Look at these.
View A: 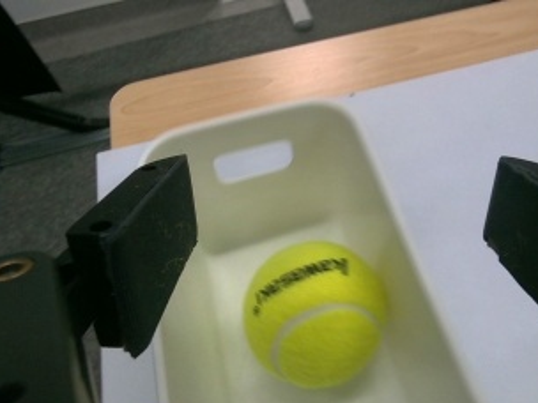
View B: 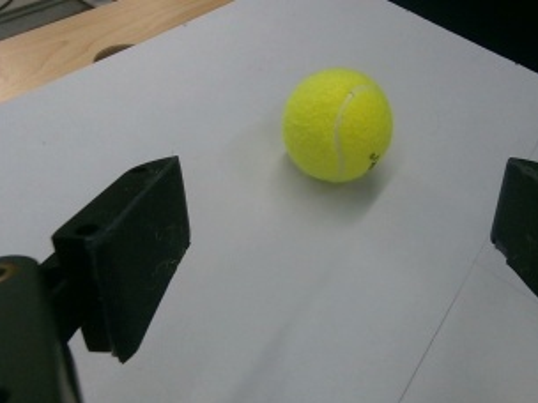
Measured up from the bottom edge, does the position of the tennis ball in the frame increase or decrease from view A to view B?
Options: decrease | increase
increase

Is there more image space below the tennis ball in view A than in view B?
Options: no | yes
no

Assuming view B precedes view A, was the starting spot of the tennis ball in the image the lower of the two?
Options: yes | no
no

